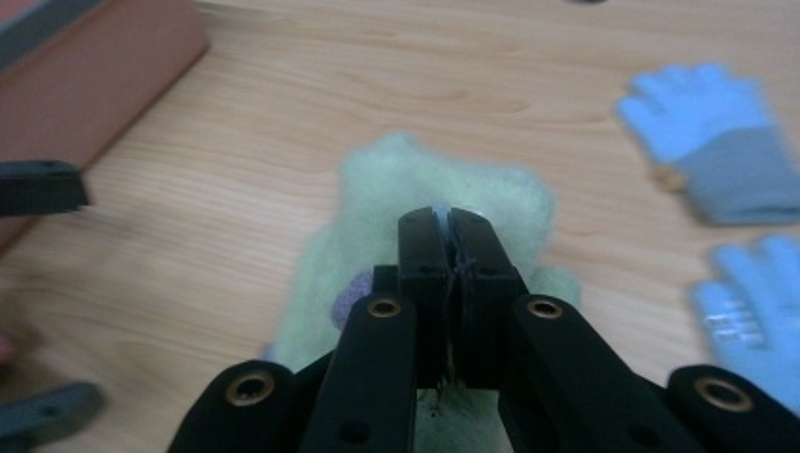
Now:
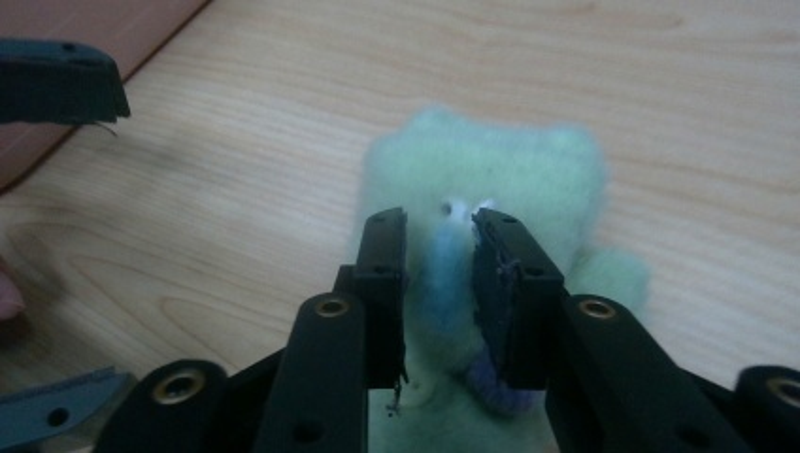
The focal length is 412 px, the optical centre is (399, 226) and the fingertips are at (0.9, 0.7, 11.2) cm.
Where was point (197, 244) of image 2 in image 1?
[148, 298]
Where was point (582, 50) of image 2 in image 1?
[453, 129]
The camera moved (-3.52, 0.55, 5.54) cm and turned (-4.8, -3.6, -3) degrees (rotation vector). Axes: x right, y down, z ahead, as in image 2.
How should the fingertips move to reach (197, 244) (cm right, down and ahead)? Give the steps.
Same point in image 1: (148, 298)
Lens distortion: small
Without the rotation = (148, 298) rotated by (4.8, 3.6, 3) degrees = (182, 249)
Shift in x = 182 - 197 = -15 px
Pixels from centre = 182 - 399 = -217 px
Depth = (focal length * move right - pixels from centre * move ahead) / shift = (412 * (-3.52) - (-217) * 5.54) / (-15) = (-1450.24 - (-1202.18)) / (-15) = -248.06 / (-15) = 16.5 cm
Right of the camera = (x - centre x) * depth / focal length = (197 - 399) * 16.5 / 412 = -8.1 cm
Down from the camera = (y - centre y) * depth / focal length = (244 - 226) * 16.5 / 412 = 0.7 cm
From the fingertips = (right, down, depth) - fingertips = (-8.1, 0.7, 16.5) - (0.9, 0.7, 11.2) = (-9.0, 0.0, 5.3) cm
Between the fingers? no
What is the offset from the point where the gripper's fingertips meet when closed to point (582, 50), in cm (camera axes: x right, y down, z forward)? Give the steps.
Same point in image 1: (453, 129)
Lens distortion: small
Without the rotation = (453, 129) rotated by (4.8, 3.6, 3) degrees = (487, 94)
Shift in x = 487 - 582 = -95 px
Pixels from centre = 487 - 399 = 88 px
Depth = (focal length * move right - pixels from centre * move ahead) / shift = (412 * (-3.52) - 88 * 5.54) / (-95) = (-1450.24 - 487.52) / (-95) = -1937.76 / (-95) = 20.4 cm
Right of the camera = (x - centre x) * depth / focal length = (582 - 399) * 20.4 / 412 = 9.1 cm
Down from the camera = (y - centre y) * depth / focal length = (50 - 226) * 20.4 / 412 = -8.7 cm
From the fingertips = (right, down, depth) - fingertips = (9.1, -8.7, 20.4) - (0.9, 0.7, 11.2) = (8.2, -9.4, 9.2) cm
Between the fingers? no
